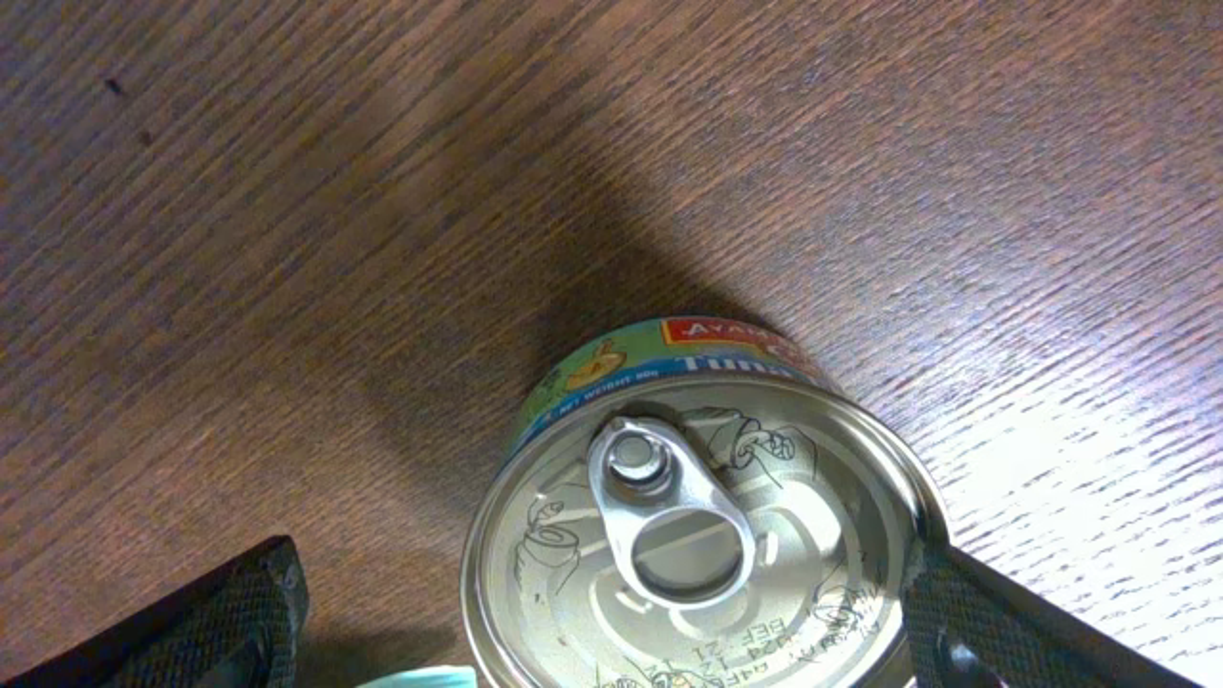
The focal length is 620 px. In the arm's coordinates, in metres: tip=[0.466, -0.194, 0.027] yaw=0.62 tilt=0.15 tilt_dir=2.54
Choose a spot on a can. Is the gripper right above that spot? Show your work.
Can: pixel (711, 505)
Spot straight below the gripper: (605, 564)
Offset right in the picture ≈ 0.015 m
Offset up in the picture ≈ 0.013 m
Picture right, in the arm's axes = (cos(yaw), sin(yaw)) = (cos(0.62), sin(0.62)) = (0.814, 0.581)
Picture up, in the arm's axes = (-sin(yaw), cos(yaw)) = (-0.581, 0.814)
Move = offset right · picture right + offset up · picture up = 0.015 · (0.814, 0.581) + 0.013 · (-0.581, 0.814) = (0.005, 0.019) m
Target = tip + move = (0.466, -0.194) + (0.005, 0.019) = (0.471, -0.175) m
Length of the move = √(0.005² + 0.019²) = 0.01965 m
Lined up (within 0.02 m)? 0.01965 < 0.02, so yes
